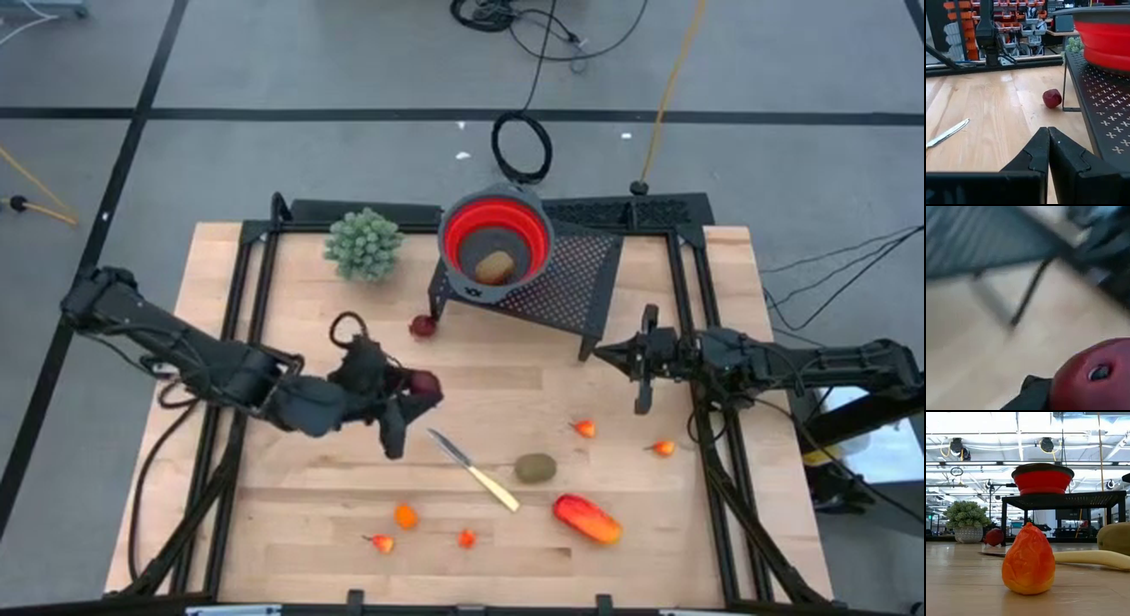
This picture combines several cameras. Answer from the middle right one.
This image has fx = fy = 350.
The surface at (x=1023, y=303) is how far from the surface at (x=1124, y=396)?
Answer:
It comes to 41.2 centimetres.
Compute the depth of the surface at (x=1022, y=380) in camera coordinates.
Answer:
That's 46.4 centimetres.
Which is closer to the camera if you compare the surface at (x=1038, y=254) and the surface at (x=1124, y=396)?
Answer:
The surface at (x=1124, y=396), it seems.
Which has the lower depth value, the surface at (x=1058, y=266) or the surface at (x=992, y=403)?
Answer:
The surface at (x=992, y=403) is nearer.
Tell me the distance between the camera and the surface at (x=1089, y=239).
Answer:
Close to 43.5 centimetres.
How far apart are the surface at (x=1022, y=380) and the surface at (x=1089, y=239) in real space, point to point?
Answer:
20.0 centimetres or so.
